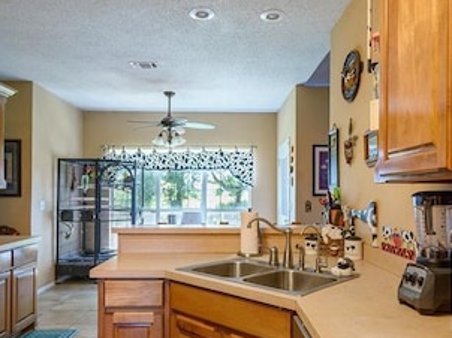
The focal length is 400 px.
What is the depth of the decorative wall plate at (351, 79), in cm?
260.2
